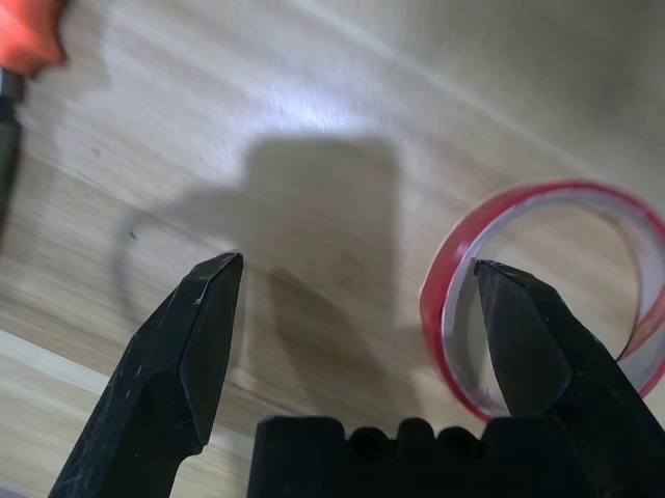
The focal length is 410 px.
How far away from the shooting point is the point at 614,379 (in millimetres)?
75

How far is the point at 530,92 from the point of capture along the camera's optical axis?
13.6cm

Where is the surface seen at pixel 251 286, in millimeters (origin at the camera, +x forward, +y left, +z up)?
(140, 25, -13)

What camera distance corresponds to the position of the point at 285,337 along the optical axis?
0.143 metres

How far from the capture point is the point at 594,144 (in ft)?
0.458

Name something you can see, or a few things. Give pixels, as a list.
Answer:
- red tape ring [449,272]

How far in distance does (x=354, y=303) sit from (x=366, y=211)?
0.105 feet

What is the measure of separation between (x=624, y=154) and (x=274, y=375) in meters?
0.144

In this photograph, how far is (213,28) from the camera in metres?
0.129

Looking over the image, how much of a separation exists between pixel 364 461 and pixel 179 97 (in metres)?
0.119

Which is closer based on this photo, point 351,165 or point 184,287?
point 184,287

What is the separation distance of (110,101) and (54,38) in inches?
0.83

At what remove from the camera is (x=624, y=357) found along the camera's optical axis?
14.9 centimetres

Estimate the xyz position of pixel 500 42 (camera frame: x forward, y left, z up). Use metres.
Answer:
(0.134, -0.058, 0.068)

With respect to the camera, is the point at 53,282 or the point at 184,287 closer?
the point at 184,287

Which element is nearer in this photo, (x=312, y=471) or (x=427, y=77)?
(x=312, y=471)

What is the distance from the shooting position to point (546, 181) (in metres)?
0.140

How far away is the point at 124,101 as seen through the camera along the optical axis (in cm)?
13.0
